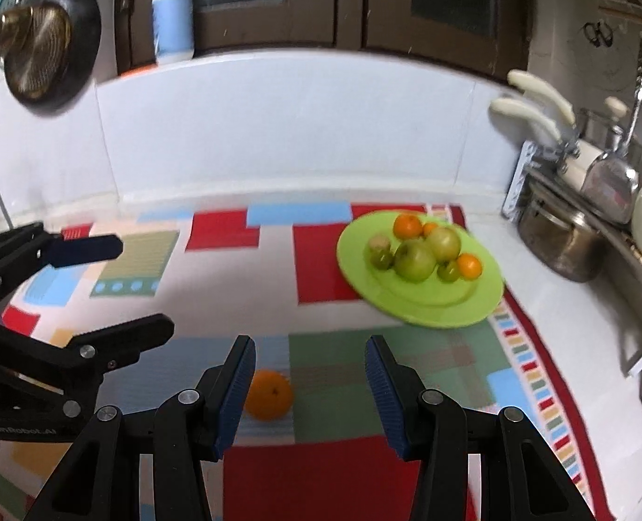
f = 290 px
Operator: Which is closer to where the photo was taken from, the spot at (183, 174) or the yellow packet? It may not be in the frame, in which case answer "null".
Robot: null
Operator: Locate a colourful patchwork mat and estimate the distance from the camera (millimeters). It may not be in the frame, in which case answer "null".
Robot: (333, 382), 233 mm
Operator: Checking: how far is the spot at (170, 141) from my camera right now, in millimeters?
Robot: 360 mm
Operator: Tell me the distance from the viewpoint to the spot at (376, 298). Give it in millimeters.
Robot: 292 mm
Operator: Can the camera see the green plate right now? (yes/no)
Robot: Yes
